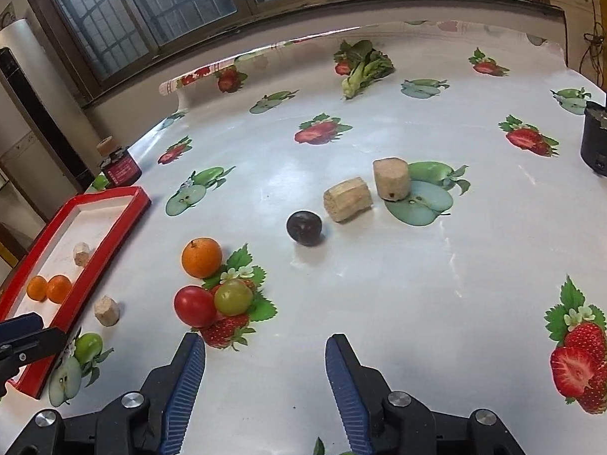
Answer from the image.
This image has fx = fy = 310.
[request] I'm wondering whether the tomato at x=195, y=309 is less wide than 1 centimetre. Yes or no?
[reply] No
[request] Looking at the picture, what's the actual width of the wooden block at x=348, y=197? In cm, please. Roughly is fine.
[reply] ~3 centimetres
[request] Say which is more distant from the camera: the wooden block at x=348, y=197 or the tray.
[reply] The tray
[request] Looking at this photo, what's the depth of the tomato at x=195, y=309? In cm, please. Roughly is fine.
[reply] ~22 centimetres
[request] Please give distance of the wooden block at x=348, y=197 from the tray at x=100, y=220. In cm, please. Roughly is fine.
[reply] ~37 centimetres
